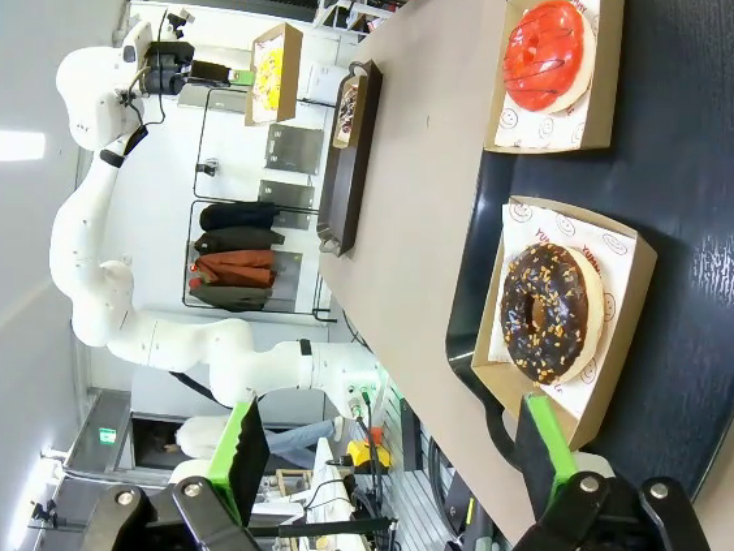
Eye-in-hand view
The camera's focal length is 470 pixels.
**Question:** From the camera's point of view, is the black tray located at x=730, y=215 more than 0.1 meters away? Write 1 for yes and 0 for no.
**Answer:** 1

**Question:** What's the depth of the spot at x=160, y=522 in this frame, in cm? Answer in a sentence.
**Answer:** The spot at x=160, y=522 sits 8.5 centimeters from the camera.

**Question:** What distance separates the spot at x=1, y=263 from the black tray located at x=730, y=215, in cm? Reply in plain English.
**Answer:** Straight-line distance, the spot at x=1, y=263 to the black tray located at x=730, y=215: 314.1 centimeters.

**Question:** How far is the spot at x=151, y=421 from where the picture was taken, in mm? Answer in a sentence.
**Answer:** The spot at x=151, y=421 has a depth from the camera of 4080 millimeters.

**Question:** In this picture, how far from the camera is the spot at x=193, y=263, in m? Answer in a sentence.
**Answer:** The spot at x=193, y=263 has a depth from the camera of 3.984 meters.

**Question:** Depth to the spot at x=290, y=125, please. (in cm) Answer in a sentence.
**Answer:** The spot at x=290, y=125 is at a depth of 400.0 centimeters.

